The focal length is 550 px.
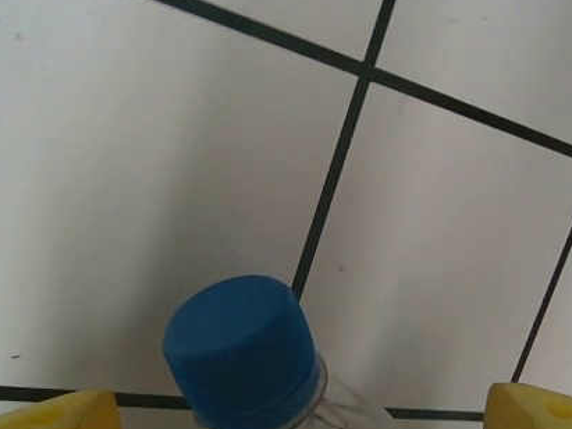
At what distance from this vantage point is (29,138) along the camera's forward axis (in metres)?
0.118

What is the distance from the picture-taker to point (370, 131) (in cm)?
15.0

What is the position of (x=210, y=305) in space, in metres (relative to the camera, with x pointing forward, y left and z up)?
(0.118, 0.016, -0.020)

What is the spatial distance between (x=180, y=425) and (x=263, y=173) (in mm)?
73

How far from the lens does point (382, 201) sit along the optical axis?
0.518 ft

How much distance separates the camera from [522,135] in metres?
0.172

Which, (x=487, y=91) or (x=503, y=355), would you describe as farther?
(x=503, y=355)

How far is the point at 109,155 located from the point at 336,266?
0.070m

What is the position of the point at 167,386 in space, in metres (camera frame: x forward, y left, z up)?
(0.147, 0.032, -0.046)

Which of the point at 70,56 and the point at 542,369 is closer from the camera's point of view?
the point at 70,56

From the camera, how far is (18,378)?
0.431ft

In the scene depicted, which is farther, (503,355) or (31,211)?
(503,355)

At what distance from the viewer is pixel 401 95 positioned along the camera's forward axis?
15.1 centimetres

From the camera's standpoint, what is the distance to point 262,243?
147mm

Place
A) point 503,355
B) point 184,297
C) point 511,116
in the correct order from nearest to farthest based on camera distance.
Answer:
point 184,297
point 511,116
point 503,355

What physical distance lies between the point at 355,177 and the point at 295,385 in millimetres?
64

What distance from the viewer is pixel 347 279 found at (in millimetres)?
161

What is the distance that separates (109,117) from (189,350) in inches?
2.17

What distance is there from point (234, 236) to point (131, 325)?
3.4 centimetres

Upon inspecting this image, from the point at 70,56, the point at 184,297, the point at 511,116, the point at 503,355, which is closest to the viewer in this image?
the point at 70,56

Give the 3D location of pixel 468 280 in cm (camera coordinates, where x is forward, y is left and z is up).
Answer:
(18.0, -6.0, -2.2)

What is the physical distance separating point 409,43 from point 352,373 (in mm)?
99

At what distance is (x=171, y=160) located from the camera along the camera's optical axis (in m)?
0.131
